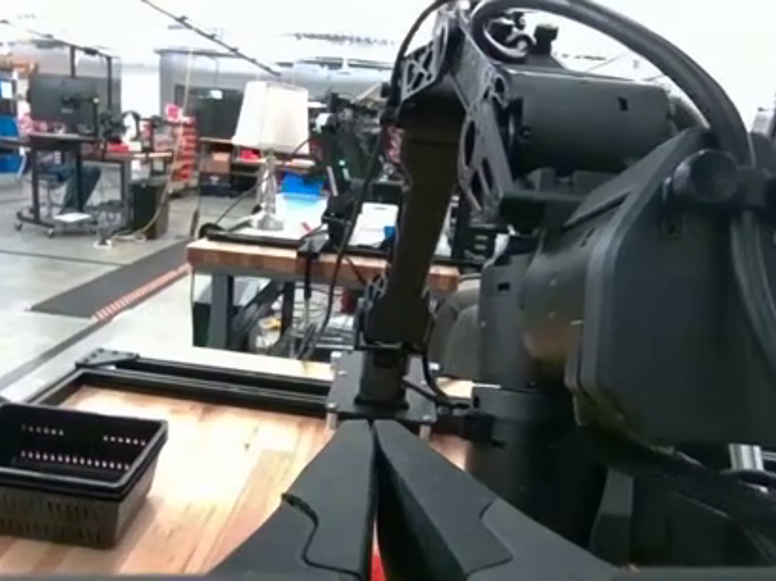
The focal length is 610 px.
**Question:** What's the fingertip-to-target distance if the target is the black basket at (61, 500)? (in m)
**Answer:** 0.408 metres.

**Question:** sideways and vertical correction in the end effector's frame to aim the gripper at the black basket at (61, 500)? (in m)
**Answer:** Left: 0.204 metres, down: 0.207 metres.

